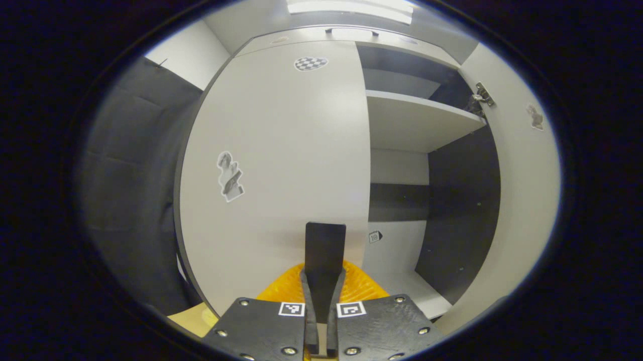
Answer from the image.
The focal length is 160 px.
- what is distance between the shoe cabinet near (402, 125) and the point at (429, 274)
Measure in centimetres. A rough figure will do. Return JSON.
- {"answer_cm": 45}
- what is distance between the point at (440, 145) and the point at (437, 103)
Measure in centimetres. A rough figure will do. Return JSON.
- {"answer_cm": 19}
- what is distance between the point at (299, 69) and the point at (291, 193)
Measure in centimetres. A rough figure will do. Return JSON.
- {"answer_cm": 19}
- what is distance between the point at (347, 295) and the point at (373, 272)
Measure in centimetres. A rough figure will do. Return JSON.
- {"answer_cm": 42}
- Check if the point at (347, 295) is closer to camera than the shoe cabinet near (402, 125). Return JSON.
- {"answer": true}
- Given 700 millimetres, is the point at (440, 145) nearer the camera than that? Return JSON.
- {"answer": true}
